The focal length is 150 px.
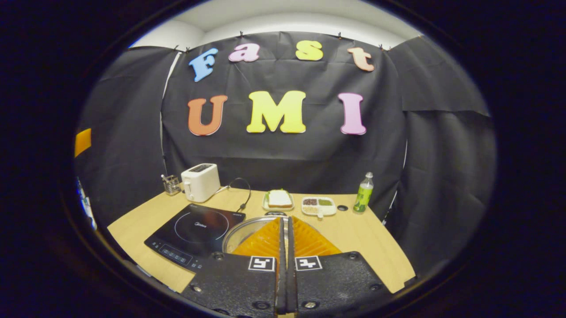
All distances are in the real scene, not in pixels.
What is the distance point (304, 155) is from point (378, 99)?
708 mm

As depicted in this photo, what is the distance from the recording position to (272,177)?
0.901 m

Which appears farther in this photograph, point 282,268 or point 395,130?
point 395,130

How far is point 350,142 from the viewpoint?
0.826 m

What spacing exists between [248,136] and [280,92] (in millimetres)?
379

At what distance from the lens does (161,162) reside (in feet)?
2.377

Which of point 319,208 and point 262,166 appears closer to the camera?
point 319,208

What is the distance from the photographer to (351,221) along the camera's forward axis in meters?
0.510

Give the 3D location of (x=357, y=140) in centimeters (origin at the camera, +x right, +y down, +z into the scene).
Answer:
(47.5, -16.2, 81.7)

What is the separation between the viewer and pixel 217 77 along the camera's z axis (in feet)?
2.351

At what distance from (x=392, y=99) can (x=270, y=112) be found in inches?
35.20

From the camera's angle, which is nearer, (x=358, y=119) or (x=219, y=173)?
(x=358, y=119)

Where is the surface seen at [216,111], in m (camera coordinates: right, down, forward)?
(-0.434, -0.375, 0.794)

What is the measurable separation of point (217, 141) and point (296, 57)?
86.2cm

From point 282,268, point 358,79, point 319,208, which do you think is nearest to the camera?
point 282,268

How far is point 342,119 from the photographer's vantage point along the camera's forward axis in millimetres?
805

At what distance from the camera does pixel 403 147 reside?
75.6cm

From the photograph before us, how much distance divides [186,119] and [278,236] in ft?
3.243

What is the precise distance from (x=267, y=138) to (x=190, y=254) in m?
0.777

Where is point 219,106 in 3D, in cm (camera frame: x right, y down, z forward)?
(-42.1, -41.1, 78.9)

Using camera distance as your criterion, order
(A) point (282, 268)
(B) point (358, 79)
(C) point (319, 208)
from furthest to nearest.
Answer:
(B) point (358, 79) > (C) point (319, 208) > (A) point (282, 268)

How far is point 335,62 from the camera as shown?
2.334ft

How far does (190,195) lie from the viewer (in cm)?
54.7
